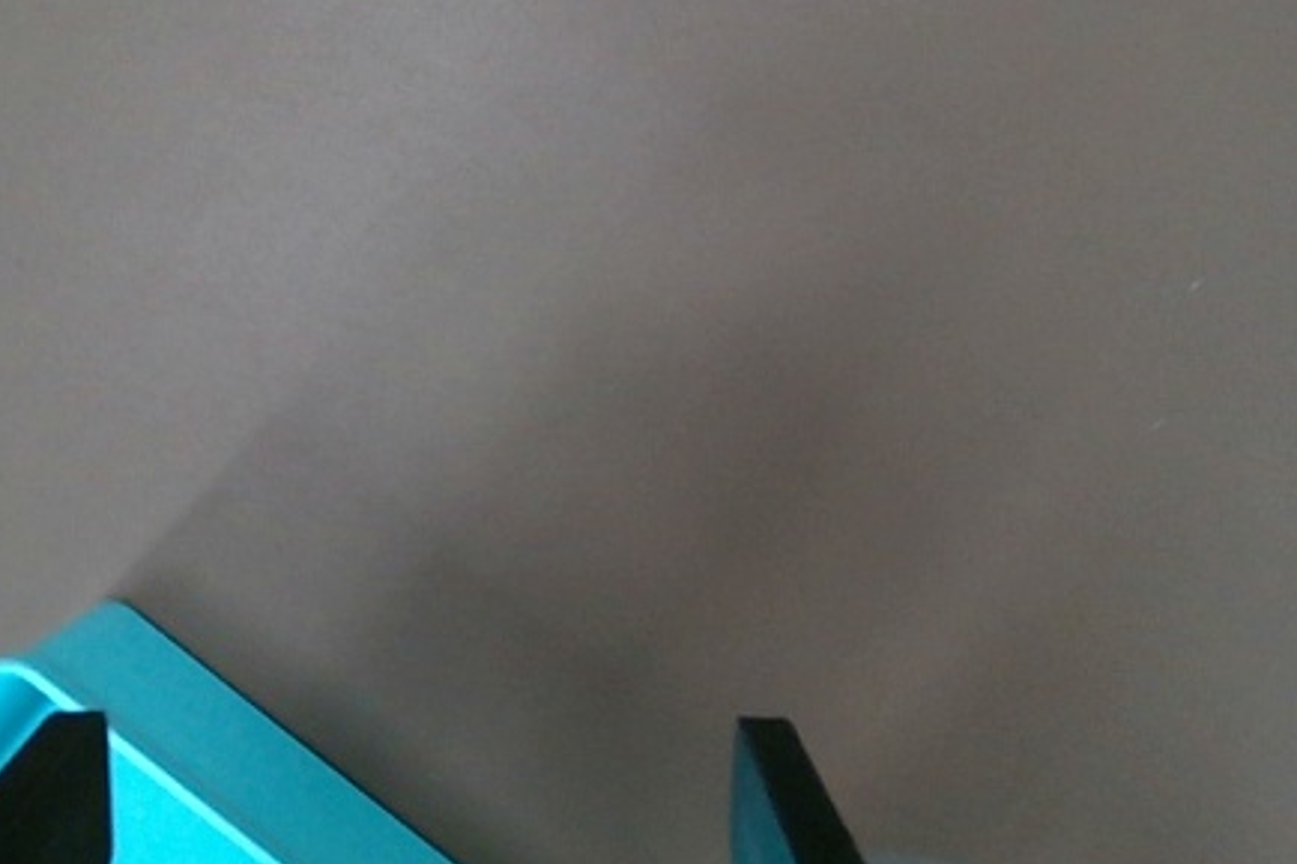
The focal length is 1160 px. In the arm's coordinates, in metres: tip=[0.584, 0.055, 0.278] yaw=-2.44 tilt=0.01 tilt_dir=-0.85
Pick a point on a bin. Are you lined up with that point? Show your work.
Bin: pixel (318, 850)
Spot straight below the gripper: (474, 413)
Gap right in the picture ≈ -0.053 m
Gap up in the picture ≈ -0.133 m
Picture right, in the arm's axes = (cos(yaw), sin(yaw)) = (cos(-2.44), sin(-2.44)) = (-0.764, -0.645)
Picture up, in the arm's axes = (-sin(yaw), cos(yaw)) = (0.645, -0.764)
Move = gap right · picture right + gap up · picture up = -0.053 · (-0.764, -0.645) + (-0.133) · (0.645, -0.764) = (-0.045, 0.136) m
Goal = tip + move = (0.584, 0.055) + (-0.045, 0.136) = (0.539, 0.191) m
Distance to move = √((-0.045)² + 0.136²) = 0.143 m
Lined up (within 0.02 m)? 0.143 ≥ 0.02, so no
